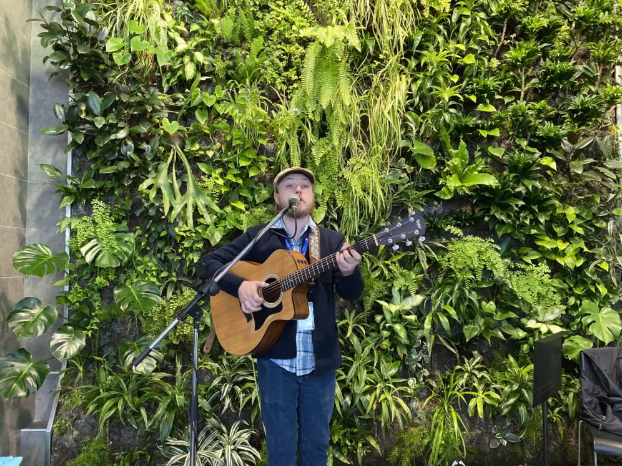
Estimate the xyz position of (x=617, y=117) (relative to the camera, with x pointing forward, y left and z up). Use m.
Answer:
(3.15, -2.32, 0.87)

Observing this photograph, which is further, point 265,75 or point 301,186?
point 265,75

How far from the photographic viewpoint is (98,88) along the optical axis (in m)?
2.92

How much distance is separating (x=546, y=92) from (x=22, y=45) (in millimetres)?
3735

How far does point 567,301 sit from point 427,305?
102 cm

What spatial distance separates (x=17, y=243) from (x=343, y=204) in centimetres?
220

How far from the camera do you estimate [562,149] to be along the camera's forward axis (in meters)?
3.04

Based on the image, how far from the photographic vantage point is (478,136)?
10.0ft

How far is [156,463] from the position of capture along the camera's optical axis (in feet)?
8.76

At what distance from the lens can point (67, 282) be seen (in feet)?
9.07

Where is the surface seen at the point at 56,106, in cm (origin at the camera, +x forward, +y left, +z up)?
(278, 169, 84)

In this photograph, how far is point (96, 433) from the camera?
2.73 m

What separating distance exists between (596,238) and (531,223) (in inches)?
18.9

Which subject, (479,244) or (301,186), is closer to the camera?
(301,186)

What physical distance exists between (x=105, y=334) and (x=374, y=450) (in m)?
1.96

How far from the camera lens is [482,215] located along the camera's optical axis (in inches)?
118

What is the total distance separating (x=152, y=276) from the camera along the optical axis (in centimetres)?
285

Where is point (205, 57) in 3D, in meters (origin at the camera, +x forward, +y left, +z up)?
(2.91, 0.74, 1.22)

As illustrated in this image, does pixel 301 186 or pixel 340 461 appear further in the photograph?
pixel 340 461

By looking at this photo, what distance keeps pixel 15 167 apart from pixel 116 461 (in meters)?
2.03

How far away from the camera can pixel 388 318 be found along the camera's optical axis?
9.07 feet
